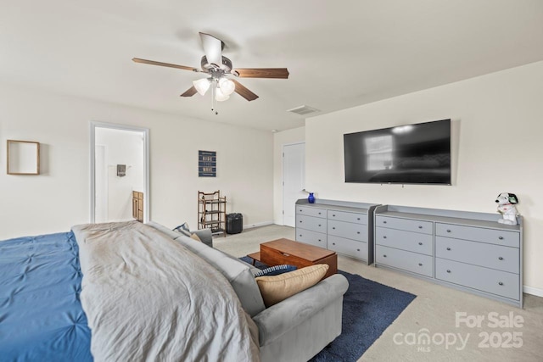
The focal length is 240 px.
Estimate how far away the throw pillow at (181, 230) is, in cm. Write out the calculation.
Edge pixels: (173, 228), (191, 235)
Physical size ≈ 20.9 cm
Size in the image = √((191 − 173)² + (235 − 228)²) = 19 px
Distance = focal length × physical size ÷ size in the image = 240 × 20.9 ÷ 19 = 264.0 cm
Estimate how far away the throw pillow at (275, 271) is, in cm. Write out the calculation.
Edge pixels: (254, 275), (295, 266)
Physical size ≈ 30.4 cm
Size in the image = √((295 − 254)² + (275 − 266)²) = 42 px
Distance = focal length × physical size ÷ size in the image = 240 × 30.4 ÷ 42 = 173.7 cm
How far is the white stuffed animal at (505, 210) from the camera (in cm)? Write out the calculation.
Edge pixels: (506, 192), (506, 224)
Physical size ≈ 35.7 cm
Size in the image = 224 − 192 = 32 px
Distance = focal length × physical size ÷ size in the image = 240 × 35.7 ÷ 32 = 267.8 cm
